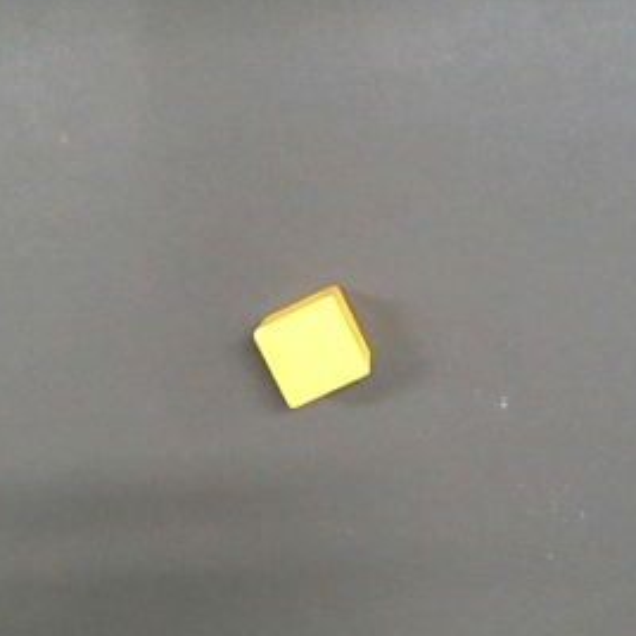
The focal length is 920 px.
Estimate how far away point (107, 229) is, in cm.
55.6
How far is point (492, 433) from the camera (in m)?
0.568
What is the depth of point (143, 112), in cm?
54.1
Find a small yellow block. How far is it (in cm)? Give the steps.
Location: (314, 347)
Edges: (267, 369), (360, 327)
Span in pixels = √((360 - 267)² + (369 - 327)²) = 102 px
Real span ≈ 5.7 cm
Distance from the camera = focal length · real span / span in pixels = 920 · 5.7 / 102 = 51.4 cm
